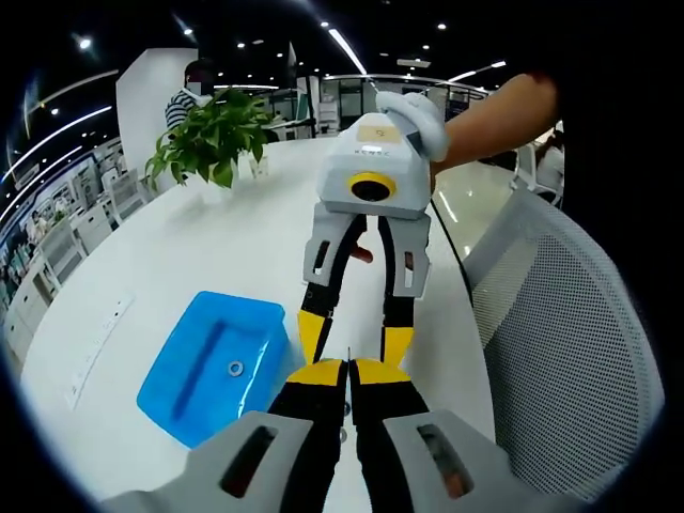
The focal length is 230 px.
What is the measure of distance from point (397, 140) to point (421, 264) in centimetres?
9.0

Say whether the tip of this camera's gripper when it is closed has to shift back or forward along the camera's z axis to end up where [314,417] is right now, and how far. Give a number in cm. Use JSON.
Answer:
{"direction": "back", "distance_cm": 5.6}

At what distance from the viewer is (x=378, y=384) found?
3.15 inches

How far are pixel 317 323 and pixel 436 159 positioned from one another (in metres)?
0.14

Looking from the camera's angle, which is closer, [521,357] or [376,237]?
[521,357]

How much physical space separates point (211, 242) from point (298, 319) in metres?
0.37

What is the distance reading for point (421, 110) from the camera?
10.9 centimetres

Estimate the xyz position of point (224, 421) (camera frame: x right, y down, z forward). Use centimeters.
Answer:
(-12.1, 16.3, 15.5)

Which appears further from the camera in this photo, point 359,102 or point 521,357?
point 359,102

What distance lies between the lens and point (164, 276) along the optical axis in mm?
335

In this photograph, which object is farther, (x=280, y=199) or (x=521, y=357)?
(x=280, y=199)

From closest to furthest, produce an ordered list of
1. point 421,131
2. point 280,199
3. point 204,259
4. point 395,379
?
point 395,379 → point 421,131 → point 204,259 → point 280,199

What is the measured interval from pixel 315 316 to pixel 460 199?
2.96 meters

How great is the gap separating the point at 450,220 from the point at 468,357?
2206 millimetres

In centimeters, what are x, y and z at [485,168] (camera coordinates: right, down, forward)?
(304.1, -194.7, 397.3)

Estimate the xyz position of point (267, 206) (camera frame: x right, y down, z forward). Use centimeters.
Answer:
(-20.1, -12.9, 54.1)

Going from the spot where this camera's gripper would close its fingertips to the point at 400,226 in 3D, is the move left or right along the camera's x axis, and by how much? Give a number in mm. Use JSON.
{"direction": "right", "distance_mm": 37}

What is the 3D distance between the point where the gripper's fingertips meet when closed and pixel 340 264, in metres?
0.08

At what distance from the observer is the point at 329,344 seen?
239 millimetres

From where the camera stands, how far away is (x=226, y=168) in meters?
0.48

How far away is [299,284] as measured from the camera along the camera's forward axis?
1.042 ft

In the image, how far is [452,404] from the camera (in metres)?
0.17

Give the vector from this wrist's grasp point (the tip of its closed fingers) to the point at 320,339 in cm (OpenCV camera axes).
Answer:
(-2.3, 0.3, 4.5)

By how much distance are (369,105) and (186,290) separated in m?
6.30

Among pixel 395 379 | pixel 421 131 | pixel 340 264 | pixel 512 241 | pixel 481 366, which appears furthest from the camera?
pixel 512 241

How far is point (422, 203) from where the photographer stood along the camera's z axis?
0.14m

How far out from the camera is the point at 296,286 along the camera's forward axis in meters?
0.31
